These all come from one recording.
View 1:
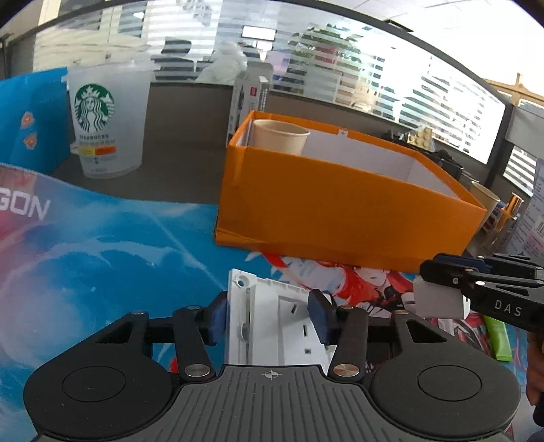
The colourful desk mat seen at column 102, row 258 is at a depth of 8 inches.
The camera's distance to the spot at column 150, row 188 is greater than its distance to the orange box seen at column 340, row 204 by 4 inches.
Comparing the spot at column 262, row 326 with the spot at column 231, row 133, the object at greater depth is the spot at column 231, row 133.
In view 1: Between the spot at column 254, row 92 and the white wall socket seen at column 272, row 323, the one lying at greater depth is the spot at column 254, row 92.
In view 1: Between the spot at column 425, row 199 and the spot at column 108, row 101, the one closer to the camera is the spot at column 425, row 199.
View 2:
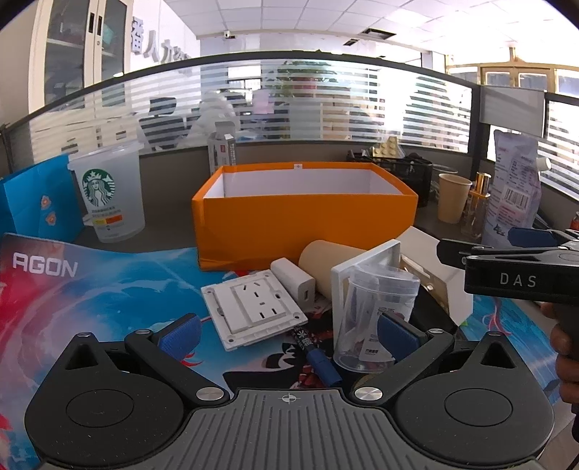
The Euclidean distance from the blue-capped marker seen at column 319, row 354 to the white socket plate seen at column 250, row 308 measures 3 inches.
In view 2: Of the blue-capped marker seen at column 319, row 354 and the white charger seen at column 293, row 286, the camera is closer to the blue-capped marker.
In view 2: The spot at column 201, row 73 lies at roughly 19 inches from the camera.
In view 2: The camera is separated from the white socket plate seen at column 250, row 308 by 10 inches.
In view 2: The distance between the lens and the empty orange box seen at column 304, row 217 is 12 inches.
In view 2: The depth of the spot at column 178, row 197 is 24 inches.
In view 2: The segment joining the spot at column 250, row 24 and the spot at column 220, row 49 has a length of 32 inches.
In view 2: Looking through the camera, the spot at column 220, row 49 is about 149 inches away.
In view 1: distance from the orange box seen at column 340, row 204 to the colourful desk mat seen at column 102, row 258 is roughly 9 inches
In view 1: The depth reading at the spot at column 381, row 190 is 8 inches.
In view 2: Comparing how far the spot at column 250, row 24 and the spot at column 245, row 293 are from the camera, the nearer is the spot at column 245, row 293.
